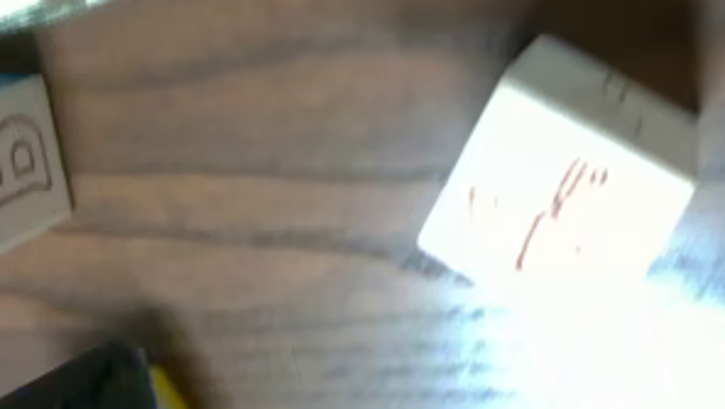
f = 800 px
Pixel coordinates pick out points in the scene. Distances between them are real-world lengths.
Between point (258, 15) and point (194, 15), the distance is 13 millimeters.
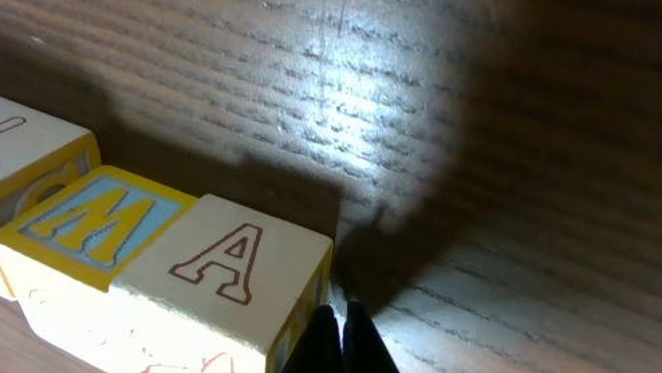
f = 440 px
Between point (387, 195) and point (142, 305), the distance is 45 millimeters.
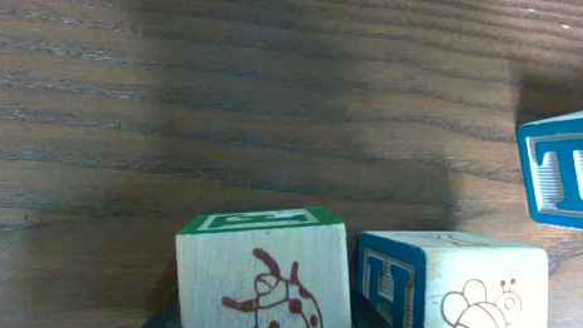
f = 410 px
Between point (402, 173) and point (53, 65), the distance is 92 millimeters.
